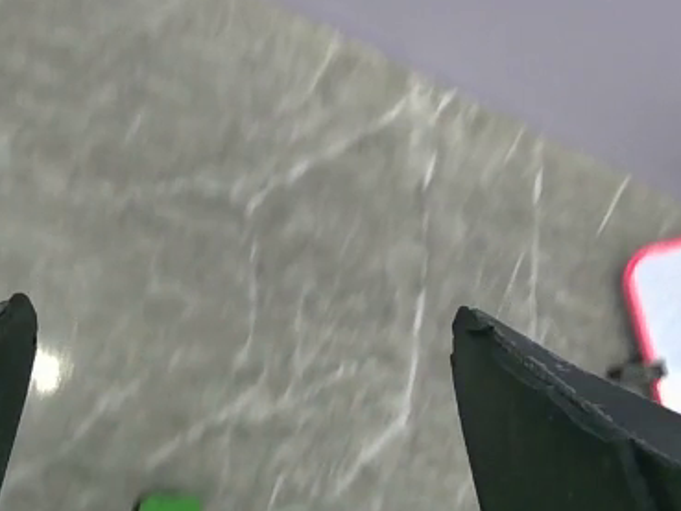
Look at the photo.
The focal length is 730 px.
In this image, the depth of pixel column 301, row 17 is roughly 21.4 inches.
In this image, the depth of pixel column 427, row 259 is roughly 21.5 inches.
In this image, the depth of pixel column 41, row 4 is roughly 18.1 inches.
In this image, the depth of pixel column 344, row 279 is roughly 20.3 inches.
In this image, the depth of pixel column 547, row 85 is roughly 21.9 inches.
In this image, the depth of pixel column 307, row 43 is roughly 21.3 inches.
